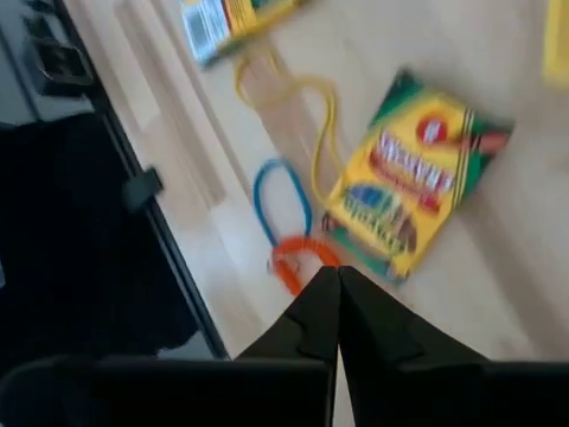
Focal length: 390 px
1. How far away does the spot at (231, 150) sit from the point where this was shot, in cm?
~31.1 centimetres
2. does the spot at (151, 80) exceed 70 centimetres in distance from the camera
nope
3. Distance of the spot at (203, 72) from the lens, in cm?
~31.6 centimetres
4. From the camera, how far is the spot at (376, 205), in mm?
~237 millimetres
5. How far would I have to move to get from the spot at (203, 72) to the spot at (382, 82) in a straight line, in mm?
~152 millimetres
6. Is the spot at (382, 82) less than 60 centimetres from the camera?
yep
